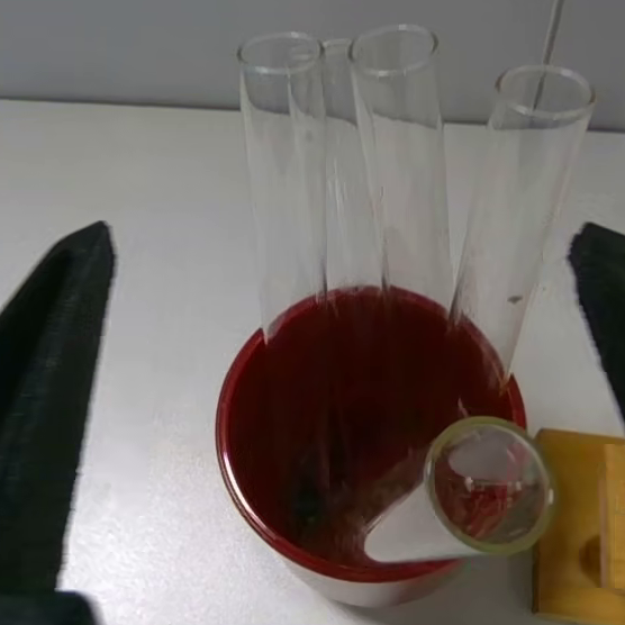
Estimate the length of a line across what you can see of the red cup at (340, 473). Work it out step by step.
Physical span ≈ 8.3 cm
Edges: (294, 572), (423, 297)
Span in the image = √((423 − 294)² + (572 − 297)²) = 304 px
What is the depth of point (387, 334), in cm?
21.8
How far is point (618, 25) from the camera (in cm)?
29.9
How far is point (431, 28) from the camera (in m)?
0.32
